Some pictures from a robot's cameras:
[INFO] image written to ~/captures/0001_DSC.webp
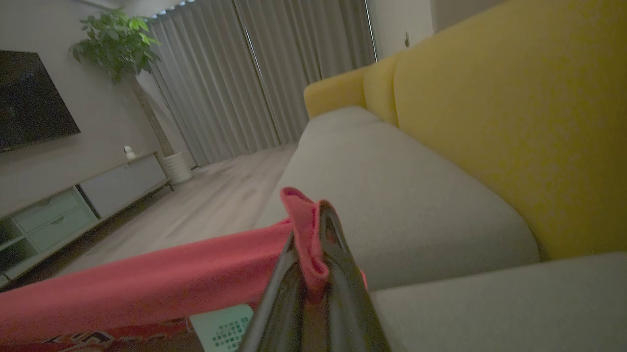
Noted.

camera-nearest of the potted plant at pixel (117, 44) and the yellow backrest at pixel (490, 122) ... The yellow backrest
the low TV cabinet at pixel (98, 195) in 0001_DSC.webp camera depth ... 1.89 m
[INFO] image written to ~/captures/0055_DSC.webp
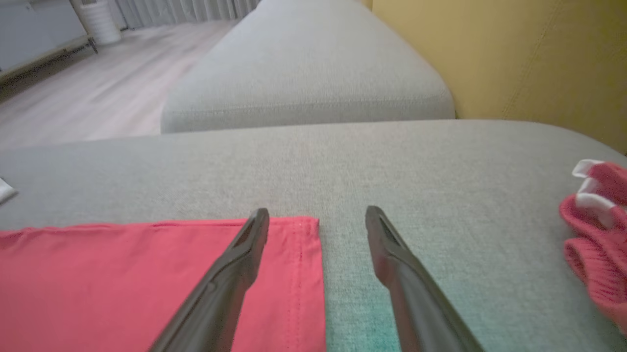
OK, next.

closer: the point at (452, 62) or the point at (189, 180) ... The point at (189, 180)
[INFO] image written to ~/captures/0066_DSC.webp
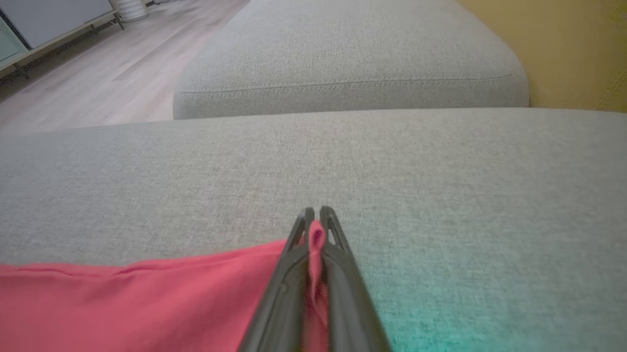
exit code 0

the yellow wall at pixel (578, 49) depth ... 0.28 m
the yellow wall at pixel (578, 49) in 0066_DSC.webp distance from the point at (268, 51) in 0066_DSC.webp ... 0.41 m
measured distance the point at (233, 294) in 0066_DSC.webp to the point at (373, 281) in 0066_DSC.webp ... 0.06 m
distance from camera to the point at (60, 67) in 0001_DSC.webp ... 2.07 m
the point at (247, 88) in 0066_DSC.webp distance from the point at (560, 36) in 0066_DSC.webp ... 0.42 m
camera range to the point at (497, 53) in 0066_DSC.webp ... 0.32 m
